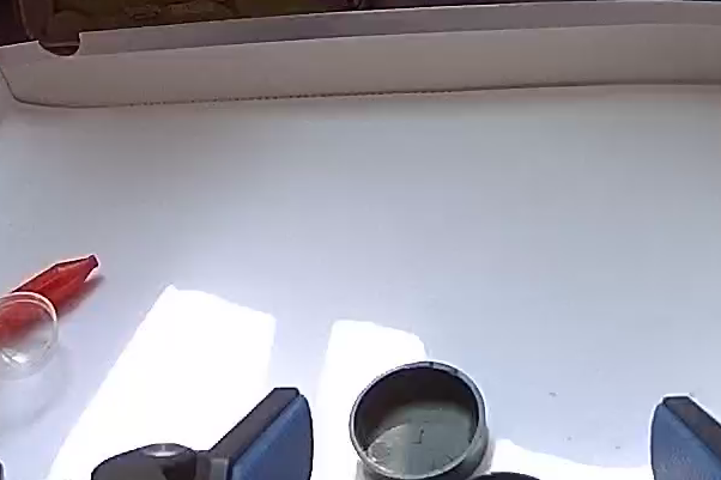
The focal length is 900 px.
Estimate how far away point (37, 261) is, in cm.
28.2
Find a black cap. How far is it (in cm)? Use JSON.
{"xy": [417, 426], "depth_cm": 21.9}
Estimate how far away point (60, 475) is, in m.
0.221
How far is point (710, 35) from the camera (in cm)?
29.2
